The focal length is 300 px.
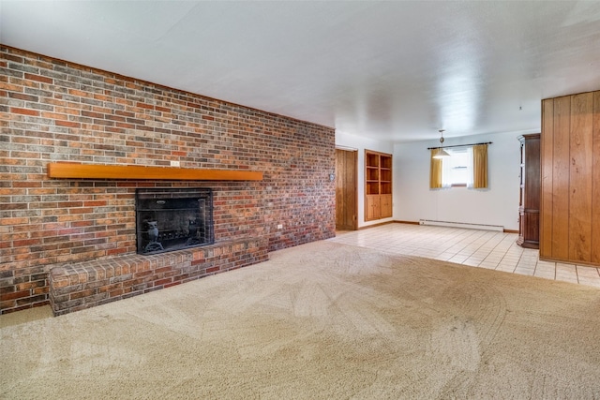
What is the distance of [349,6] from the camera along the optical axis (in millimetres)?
2098

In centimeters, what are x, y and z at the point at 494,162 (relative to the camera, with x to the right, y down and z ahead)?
(466, -90, 728)

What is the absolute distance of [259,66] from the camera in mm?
3193

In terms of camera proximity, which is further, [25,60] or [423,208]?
[423,208]

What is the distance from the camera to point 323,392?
166 cm

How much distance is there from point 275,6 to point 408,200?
7.62m

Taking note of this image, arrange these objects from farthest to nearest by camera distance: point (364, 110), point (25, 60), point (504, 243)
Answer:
point (504, 243) → point (364, 110) → point (25, 60)

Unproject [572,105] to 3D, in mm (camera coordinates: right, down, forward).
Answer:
(3703, -1287, 4133)

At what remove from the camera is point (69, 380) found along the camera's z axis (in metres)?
1.77

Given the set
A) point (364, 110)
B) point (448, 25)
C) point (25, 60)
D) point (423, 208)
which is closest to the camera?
point (448, 25)

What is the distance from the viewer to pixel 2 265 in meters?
2.69

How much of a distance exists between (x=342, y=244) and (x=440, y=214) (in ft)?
13.1

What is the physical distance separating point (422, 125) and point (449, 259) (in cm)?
288

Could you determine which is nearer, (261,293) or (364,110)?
(261,293)

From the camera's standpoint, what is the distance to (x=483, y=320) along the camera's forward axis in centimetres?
250

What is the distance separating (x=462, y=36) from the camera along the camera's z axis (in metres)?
2.54

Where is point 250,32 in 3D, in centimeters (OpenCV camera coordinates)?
(-40, -136, 247)

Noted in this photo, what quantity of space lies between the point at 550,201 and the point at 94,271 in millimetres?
5749

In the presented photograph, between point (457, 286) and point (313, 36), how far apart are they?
2938 millimetres

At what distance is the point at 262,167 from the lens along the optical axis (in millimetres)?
4992

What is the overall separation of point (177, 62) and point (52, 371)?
8.98 ft

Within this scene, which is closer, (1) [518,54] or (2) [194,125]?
(1) [518,54]

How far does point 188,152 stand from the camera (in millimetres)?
4020
